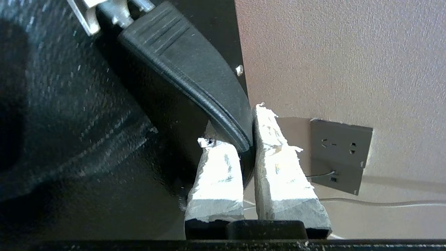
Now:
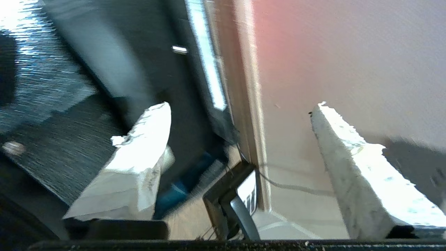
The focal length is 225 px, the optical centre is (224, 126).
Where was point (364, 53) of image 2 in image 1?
[249, 63]
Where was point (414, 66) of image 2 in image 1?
[286, 70]
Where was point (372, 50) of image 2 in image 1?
[254, 59]
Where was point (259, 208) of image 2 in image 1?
hidden
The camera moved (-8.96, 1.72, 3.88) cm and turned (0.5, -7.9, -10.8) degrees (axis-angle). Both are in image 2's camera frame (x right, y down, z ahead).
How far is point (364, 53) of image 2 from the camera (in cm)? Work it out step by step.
Match in image 1: (249, 63)
Lens distortion: small
Without the rotation = (249, 63) rotated by (-0.5, 7.9, 10.8) degrees = (292, 72)
Parallax in x = 292 − 364 = -72 px
Pixels from centre = 292 − 224 = 68 px
Depth = (focal length × move right − pixels from centre × move ahead) ÷ parallax = (225 × (-8.96) − 68 × 3.88) ÷ (-72) = (-2016 − 263.84) ÷ (-72) = -2279.84 ÷ (-72) = 31.7 cm
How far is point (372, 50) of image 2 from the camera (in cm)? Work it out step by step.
Match in image 1: (254, 59)
Lens distortion: small
Without the rotation = (254, 59) rotated by (-0.5, 7.9, 10.8) degrees = (298, 69)
Parallax in x = 298 − 372 = -74 px
Pixels from centre = 298 − 224 = 74 px
Depth = (focal length × move right − pixels from centre × move ahead) ÷ parallax = (225 × (-8.96) − 74 × 3.88) ÷ (-74) = (-2016 − 287.12) ÷ (-74) = -2303.12 ÷ (-74) = 31.1 cm
